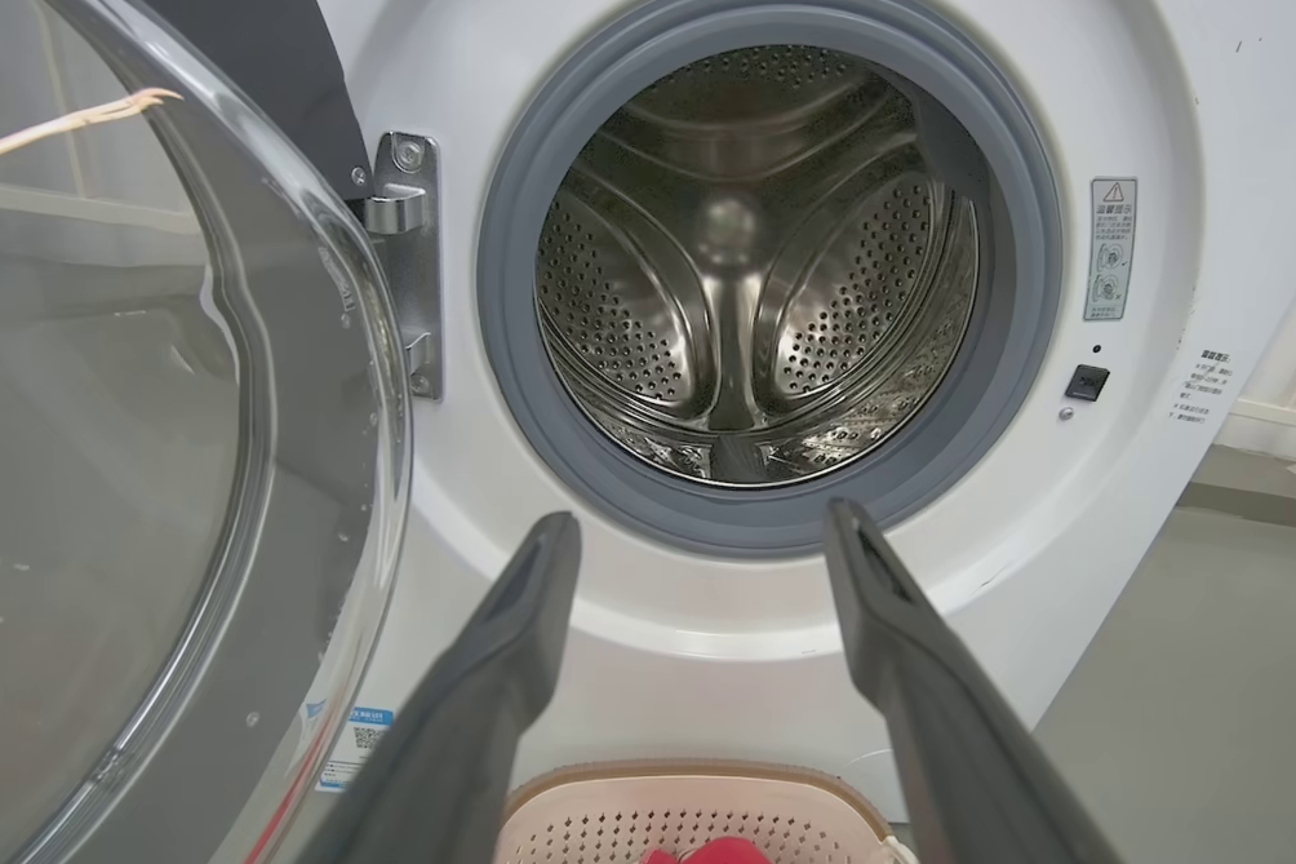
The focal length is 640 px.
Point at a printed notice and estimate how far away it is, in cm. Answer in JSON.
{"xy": [1112, 189], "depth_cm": 32.6}
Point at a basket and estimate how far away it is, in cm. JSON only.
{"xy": [595, 812], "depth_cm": 42.6}
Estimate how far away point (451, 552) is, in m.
0.38
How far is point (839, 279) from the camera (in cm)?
64.7
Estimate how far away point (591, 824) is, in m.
0.43
